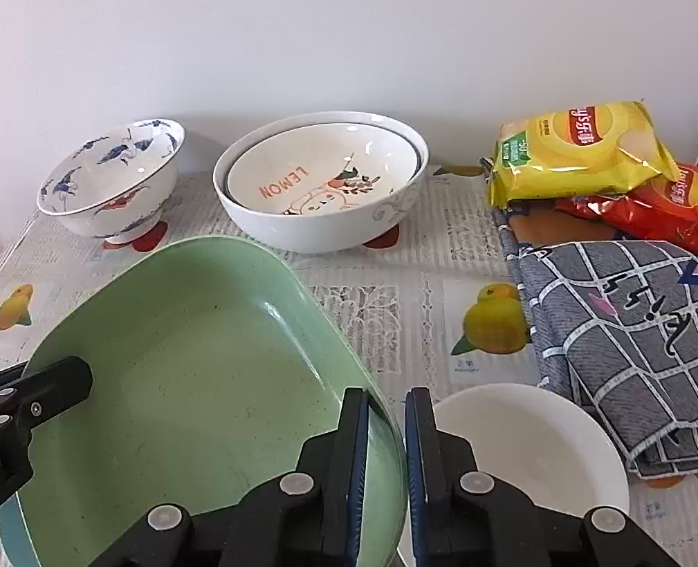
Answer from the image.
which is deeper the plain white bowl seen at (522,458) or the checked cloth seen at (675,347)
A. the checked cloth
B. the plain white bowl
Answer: A. the checked cloth
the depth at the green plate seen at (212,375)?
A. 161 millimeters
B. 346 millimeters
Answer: A. 161 millimeters
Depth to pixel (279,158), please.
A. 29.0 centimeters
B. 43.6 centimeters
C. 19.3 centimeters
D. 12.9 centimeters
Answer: B. 43.6 centimeters
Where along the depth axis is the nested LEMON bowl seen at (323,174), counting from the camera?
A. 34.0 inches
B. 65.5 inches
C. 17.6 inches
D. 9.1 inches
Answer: C. 17.6 inches
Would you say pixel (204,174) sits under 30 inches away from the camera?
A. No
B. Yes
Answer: B. Yes
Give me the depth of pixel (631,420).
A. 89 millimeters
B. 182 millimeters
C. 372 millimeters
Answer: B. 182 millimeters
